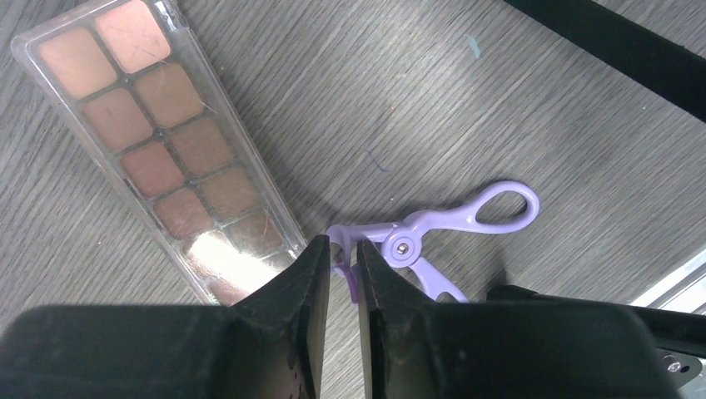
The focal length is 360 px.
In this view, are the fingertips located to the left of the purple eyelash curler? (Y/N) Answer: Y
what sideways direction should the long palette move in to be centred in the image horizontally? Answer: right
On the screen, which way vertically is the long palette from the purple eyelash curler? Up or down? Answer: up
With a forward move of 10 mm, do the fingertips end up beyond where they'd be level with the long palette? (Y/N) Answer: N
